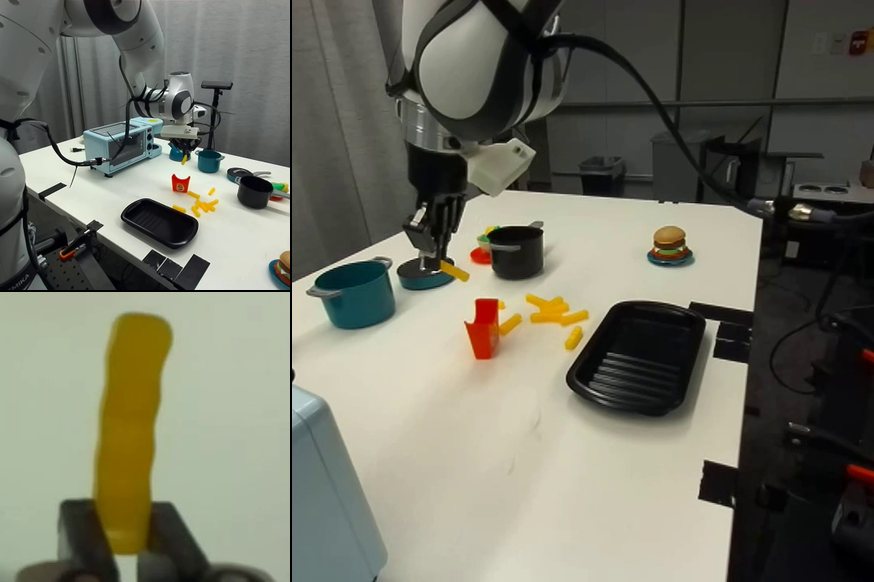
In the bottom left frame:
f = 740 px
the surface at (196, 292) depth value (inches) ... 11.6
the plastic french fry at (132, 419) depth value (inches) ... 6.3
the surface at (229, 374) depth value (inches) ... 12.5
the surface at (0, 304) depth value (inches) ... 11.3
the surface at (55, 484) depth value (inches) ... 13.3
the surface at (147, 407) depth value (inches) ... 6.3
